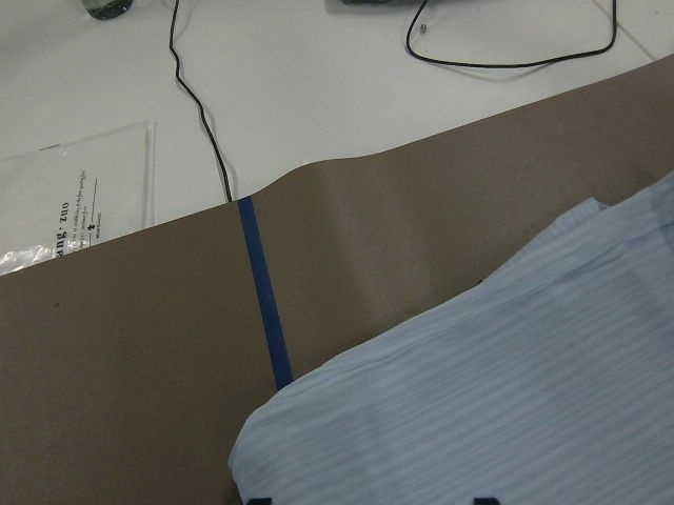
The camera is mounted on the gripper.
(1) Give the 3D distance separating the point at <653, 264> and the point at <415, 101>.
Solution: 0.305 m
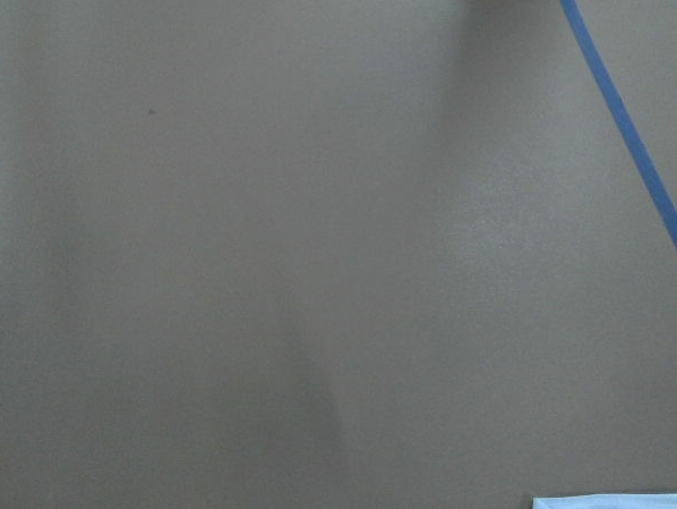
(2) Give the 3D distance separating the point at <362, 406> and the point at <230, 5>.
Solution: 0.272 m
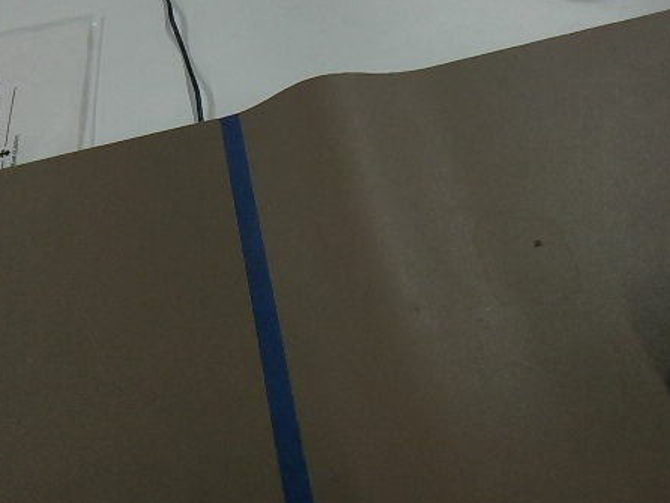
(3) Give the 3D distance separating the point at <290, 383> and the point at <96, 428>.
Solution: 0.078 m
